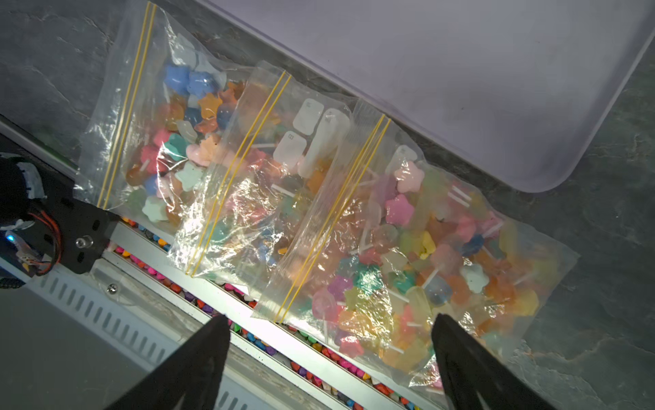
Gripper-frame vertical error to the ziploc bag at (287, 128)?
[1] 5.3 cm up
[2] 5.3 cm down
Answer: [1] 5.3 cm up
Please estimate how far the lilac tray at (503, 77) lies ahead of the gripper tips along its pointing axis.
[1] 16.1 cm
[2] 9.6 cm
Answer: [1] 16.1 cm
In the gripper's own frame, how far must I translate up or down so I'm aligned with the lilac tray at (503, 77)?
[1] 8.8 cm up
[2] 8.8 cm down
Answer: [1] 8.8 cm up
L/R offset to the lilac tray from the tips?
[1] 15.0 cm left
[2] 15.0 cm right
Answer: [2] 15.0 cm right
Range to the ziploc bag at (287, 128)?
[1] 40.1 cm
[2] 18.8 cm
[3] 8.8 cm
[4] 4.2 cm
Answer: [2] 18.8 cm
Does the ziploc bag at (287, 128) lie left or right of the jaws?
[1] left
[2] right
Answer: [1] left
